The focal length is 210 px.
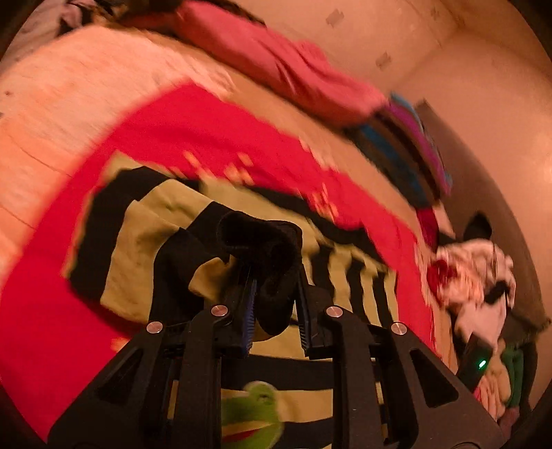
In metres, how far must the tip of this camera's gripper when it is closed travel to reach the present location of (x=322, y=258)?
0.196

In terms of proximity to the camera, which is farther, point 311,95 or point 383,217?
point 311,95

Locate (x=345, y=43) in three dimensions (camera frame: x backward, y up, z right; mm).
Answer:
(-1685, 1987, 791)

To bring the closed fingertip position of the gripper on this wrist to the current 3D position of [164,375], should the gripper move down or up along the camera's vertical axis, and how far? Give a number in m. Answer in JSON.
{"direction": "down", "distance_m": 0.018}

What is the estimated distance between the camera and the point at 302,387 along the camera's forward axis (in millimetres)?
186

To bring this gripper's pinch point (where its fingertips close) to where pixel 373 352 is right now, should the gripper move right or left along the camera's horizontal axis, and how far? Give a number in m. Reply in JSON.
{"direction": "right", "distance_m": 0.037}

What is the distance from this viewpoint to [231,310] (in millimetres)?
78

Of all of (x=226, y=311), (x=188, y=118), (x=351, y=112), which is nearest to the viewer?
(x=226, y=311)

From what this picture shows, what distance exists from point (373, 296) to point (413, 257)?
349mm

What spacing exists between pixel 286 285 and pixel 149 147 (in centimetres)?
25.8

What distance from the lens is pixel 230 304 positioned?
0.082m

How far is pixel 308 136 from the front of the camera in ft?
1.930

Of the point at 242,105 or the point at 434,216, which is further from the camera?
the point at 434,216

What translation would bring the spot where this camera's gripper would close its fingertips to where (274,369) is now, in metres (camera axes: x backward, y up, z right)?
(-0.056, -0.125, -0.001)

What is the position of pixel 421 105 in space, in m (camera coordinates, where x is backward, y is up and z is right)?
(-1.518, 1.135, 1.453)

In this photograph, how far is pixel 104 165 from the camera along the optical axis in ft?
0.613

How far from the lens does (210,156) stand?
29.6cm

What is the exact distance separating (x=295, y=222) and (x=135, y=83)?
41.6 cm

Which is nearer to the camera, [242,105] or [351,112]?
[242,105]

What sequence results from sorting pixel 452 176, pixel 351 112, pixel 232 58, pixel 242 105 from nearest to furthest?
pixel 242 105
pixel 232 58
pixel 351 112
pixel 452 176

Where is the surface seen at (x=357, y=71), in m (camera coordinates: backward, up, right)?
(-1.967, 1.791, 0.986)

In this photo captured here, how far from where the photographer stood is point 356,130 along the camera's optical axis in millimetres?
838

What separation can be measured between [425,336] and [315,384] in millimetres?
437

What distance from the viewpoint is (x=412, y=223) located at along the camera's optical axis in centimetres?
81.9

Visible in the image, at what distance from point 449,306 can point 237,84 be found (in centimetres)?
112.2

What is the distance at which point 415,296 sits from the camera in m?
0.467

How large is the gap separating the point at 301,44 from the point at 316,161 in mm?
1047
